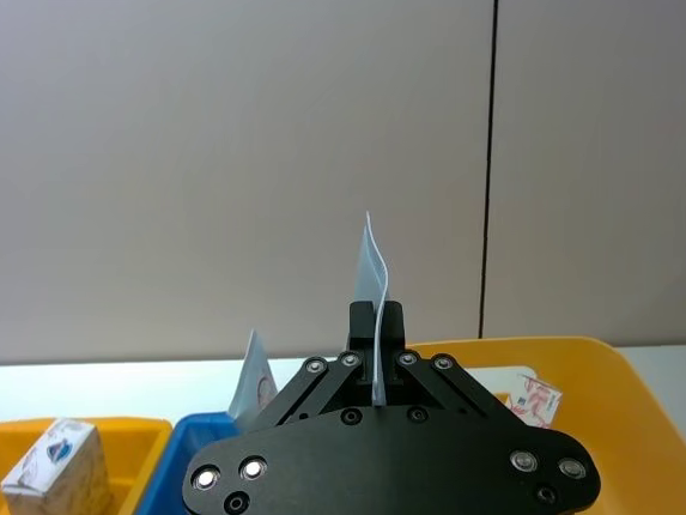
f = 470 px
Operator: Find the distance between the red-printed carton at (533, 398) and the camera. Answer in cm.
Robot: 36.6 cm
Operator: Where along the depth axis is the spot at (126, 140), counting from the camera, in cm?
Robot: 45.1 cm
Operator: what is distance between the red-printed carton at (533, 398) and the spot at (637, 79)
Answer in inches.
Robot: 11.4 in
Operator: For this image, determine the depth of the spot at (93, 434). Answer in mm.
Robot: 374 mm
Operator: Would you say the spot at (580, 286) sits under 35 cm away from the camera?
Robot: no
